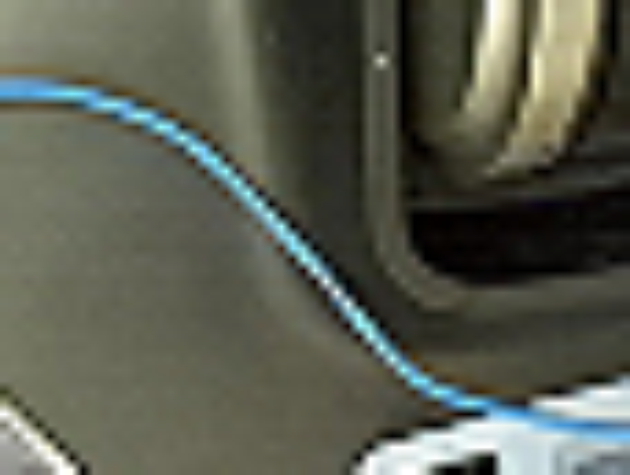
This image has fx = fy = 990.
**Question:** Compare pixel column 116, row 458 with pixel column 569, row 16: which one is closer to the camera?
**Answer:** pixel column 569, row 16

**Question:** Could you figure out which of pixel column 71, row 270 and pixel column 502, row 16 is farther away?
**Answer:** pixel column 71, row 270

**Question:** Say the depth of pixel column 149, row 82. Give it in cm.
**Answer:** approximately 30.1 centimetres

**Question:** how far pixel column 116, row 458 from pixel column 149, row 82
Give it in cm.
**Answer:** approximately 11.2 centimetres

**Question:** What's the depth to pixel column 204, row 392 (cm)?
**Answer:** approximately 31.7 centimetres

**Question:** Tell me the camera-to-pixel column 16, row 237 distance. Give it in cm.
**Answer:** approximately 29.4 centimetres

